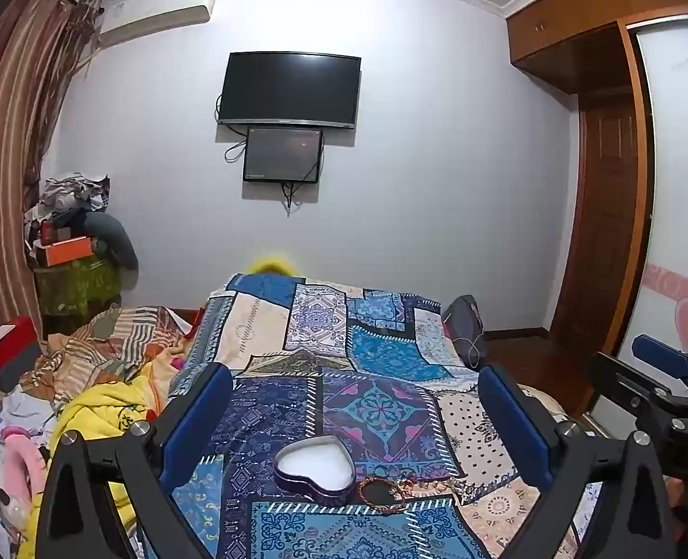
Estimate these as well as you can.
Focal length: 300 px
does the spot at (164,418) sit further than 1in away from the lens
yes

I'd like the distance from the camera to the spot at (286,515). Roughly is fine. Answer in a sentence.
The spot at (286,515) is at a depth of 10in.

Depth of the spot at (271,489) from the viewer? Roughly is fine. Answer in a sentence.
Looking through the camera, the spot at (271,489) is about 11in away.

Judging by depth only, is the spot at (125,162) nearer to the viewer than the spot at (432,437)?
no

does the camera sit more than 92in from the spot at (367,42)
no

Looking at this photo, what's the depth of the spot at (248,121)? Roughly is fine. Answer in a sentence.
Seen from the camera, the spot at (248,121) lies at a depth of 53in.

